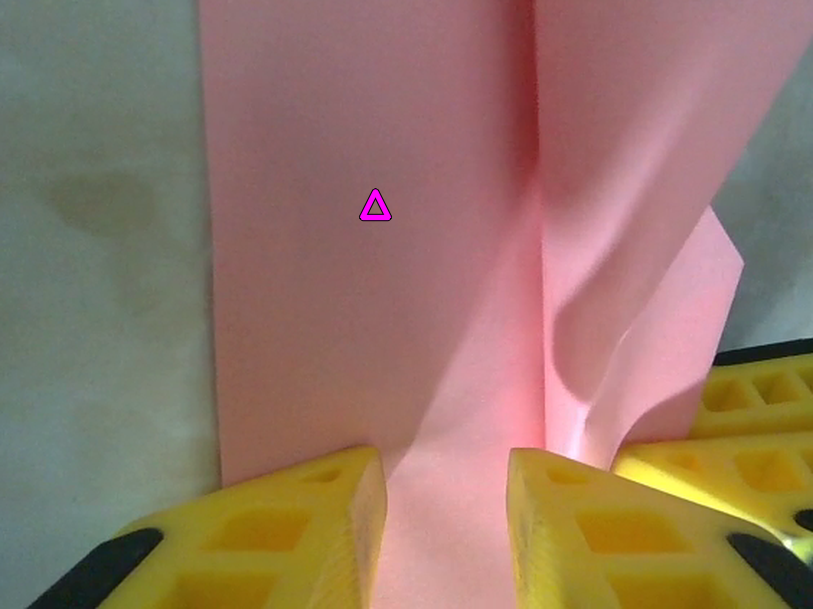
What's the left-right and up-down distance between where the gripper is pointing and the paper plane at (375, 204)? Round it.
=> left 1 centimeter / up 4 centimeters
